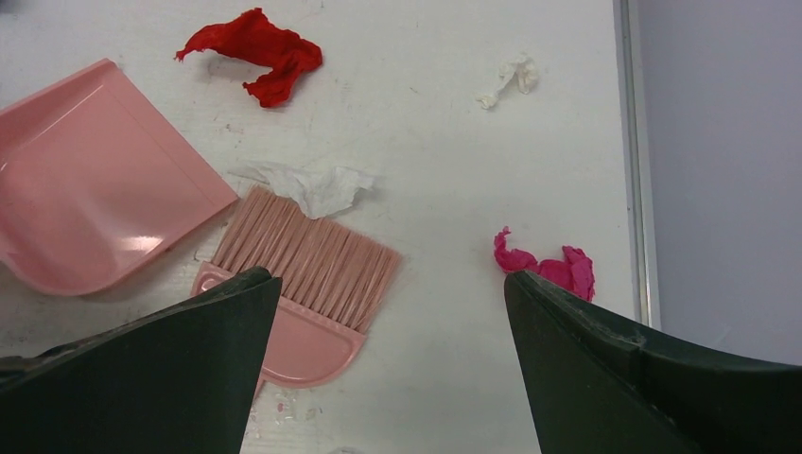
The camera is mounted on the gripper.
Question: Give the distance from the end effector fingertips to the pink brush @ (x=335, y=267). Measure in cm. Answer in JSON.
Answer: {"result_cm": 14.7}

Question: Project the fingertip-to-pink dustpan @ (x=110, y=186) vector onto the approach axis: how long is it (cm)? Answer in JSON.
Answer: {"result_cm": 12.3}

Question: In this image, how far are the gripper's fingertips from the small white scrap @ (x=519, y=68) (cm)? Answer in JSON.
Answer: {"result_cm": 25.0}

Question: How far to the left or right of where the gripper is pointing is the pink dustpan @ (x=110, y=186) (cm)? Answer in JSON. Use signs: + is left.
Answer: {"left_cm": 19.9}

